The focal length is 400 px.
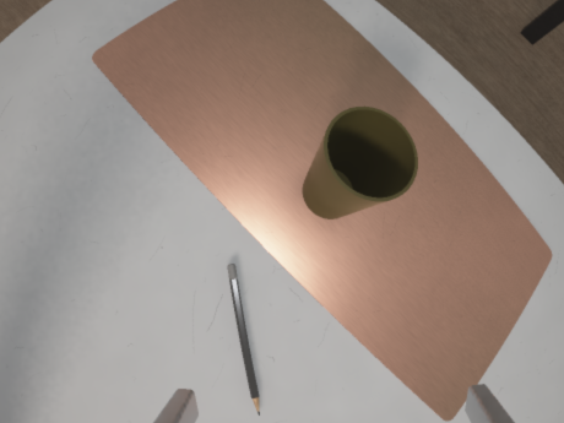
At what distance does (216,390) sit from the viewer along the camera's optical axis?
0.34m

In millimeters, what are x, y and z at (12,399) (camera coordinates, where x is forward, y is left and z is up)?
(300, 267, -171)

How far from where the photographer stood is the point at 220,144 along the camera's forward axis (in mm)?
404

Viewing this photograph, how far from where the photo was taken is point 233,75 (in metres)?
0.43

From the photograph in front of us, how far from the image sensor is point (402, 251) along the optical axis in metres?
0.41

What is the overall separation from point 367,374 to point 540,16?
5.797 feet

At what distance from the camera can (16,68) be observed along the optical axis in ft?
1.24

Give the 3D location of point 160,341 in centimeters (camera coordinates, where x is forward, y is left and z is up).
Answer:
(34.7, 11.5, -11.7)

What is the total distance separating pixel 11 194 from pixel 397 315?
1.378 feet

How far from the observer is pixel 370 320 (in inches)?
15.33

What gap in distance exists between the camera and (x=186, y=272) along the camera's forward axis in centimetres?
36.8

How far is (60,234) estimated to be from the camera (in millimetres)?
351

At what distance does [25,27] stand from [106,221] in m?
0.28
